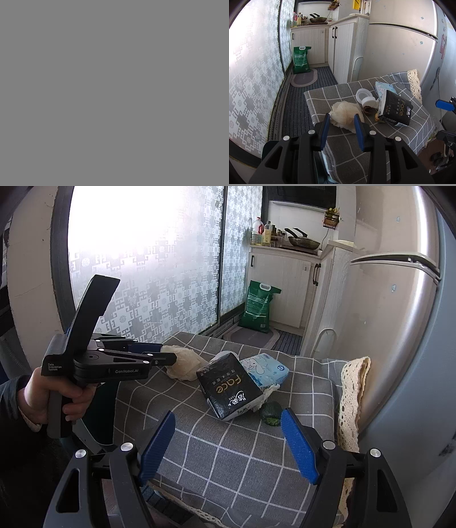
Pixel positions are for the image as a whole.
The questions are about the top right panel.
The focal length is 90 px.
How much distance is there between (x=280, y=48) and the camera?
0.640 meters

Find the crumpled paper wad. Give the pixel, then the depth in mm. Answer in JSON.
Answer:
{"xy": [346, 113], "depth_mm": 128}

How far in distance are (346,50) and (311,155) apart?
0.672 m

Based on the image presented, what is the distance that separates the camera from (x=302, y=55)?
1100mm

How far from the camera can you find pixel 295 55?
1.063 meters

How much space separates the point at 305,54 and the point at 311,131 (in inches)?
51.57

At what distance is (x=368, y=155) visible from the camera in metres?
0.093

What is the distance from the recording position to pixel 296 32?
0.905 metres

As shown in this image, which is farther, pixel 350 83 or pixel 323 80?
pixel 323 80

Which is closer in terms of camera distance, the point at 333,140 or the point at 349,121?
the point at 333,140

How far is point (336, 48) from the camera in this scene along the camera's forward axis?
0.834 m

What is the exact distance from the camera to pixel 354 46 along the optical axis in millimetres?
505

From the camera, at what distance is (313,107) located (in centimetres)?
14.0

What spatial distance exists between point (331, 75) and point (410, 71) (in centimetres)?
105.3

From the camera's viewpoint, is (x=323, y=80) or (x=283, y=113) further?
(x=323, y=80)

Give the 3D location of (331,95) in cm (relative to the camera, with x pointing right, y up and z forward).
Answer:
(-2.3, -0.4, 18.9)

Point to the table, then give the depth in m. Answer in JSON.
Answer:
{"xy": [342, 148], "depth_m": 0.098}

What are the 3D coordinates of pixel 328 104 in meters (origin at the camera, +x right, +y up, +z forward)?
(-0.025, -0.020, 0.165)

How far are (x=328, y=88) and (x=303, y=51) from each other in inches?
47.92
